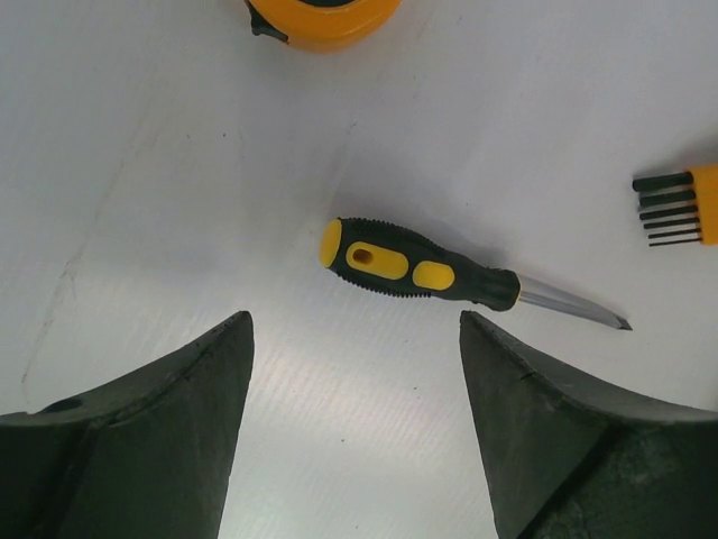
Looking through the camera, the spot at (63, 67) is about 14.0cm away.
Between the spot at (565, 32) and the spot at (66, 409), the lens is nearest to the spot at (66, 409).
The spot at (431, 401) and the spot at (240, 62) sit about 16.0cm from each other.
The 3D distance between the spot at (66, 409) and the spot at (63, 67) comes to 12.2cm.
